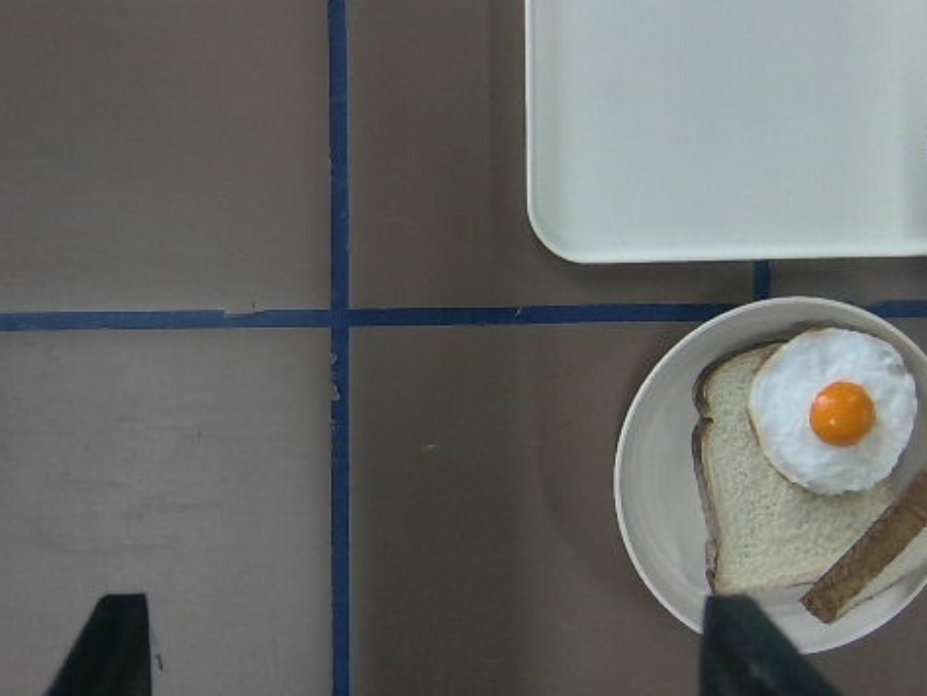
forward reach from the jaw tips to the plate at (653,479): 34.1 cm
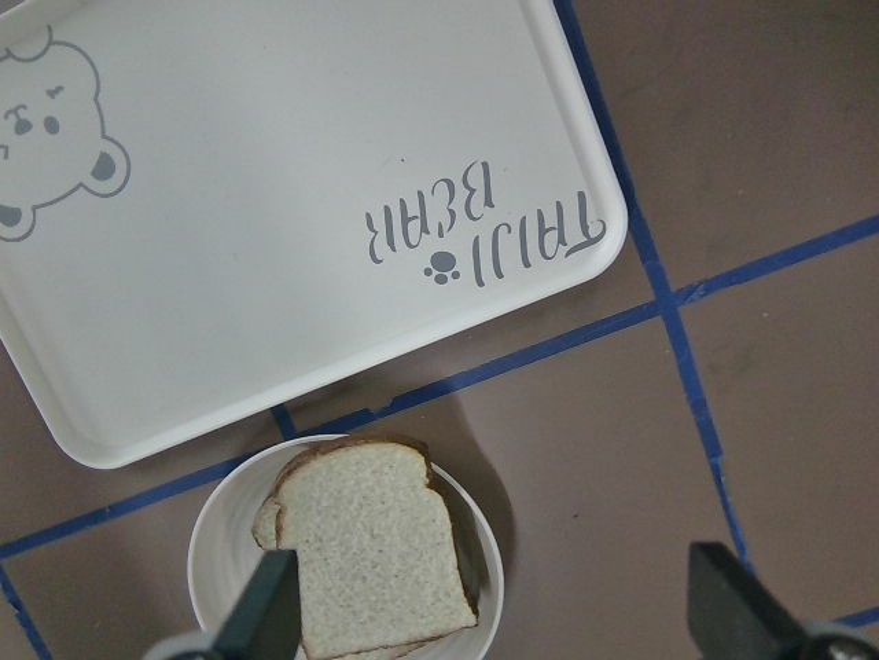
forward reach from the jaw tips to the plate at (224,553): 24.0 cm
